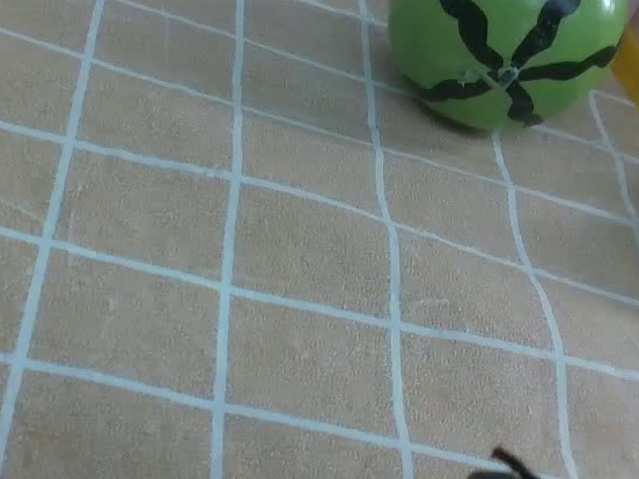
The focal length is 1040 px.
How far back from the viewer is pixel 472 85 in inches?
13.31

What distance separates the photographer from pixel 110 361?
240 millimetres

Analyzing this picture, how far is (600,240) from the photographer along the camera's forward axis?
35.2 cm

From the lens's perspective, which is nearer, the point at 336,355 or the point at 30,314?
the point at 30,314

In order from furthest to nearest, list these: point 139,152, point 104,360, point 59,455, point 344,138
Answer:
point 344,138, point 139,152, point 104,360, point 59,455

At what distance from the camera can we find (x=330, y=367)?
0.872ft

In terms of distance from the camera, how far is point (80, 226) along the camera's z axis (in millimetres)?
266

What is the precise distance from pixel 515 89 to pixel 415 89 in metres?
0.037

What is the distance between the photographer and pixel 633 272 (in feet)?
1.137

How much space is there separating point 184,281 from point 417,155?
10.9 centimetres

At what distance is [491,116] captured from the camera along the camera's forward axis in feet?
1.150

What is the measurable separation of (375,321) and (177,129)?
8.2 centimetres

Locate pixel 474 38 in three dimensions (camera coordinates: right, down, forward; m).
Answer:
(0.047, -0.061, 0.329)

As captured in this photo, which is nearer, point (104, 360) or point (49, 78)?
point (104, 360)

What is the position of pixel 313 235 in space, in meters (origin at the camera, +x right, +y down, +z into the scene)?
(-0.002, -0.001, 0.298)

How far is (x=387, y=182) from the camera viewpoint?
32.9cm

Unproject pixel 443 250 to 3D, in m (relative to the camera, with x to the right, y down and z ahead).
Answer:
(0.037, 0.003, 0.316)

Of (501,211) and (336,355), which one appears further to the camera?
(501,211)

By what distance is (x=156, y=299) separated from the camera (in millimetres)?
259

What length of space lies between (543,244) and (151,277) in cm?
13.6

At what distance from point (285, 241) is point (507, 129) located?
0.119m

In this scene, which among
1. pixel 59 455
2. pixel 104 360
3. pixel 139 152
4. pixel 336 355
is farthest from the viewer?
pixel 139 152

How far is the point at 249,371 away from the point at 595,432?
0.098 meters
